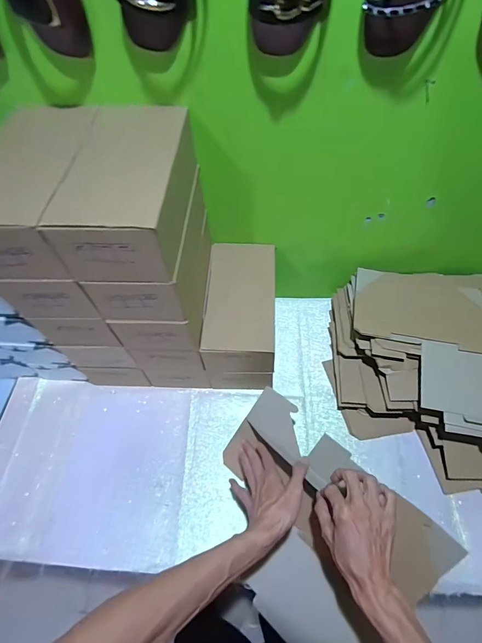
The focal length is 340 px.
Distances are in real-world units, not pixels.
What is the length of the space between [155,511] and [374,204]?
0.750 meters

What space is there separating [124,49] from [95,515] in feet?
2.682

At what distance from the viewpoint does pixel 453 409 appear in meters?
0.620

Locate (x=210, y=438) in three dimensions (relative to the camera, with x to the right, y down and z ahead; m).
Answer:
(-0.068, 0.257, 0.738)

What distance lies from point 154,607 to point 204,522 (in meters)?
0.328

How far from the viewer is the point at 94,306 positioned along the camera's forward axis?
0.520 metres

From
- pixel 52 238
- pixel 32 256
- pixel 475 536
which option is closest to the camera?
pixel 52 238

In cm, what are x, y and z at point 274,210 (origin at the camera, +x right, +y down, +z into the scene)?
(7.0, -23.5, 70.9)

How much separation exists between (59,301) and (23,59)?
0.349 metres

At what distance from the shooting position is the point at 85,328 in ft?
1.941

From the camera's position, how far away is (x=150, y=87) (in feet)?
1.640

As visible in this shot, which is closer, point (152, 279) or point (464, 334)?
point (152, 279)

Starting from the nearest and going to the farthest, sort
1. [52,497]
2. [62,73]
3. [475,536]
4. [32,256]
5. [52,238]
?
[52,238] < [32,256] < [62,73] < [475,536] < [52,497]

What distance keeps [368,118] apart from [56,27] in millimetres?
440

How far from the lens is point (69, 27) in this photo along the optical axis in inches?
16.63

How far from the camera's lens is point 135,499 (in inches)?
27.40

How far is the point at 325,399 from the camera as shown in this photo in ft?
2.535

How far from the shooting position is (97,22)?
0.444 meters

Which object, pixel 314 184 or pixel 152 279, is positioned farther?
pixel 314 184

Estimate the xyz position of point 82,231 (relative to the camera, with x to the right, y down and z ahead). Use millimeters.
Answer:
(-185, -105, 395)

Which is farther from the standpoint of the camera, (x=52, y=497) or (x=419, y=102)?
(x=52, y=497)

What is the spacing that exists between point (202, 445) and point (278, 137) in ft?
2.034

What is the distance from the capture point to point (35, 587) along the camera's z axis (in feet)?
4.857
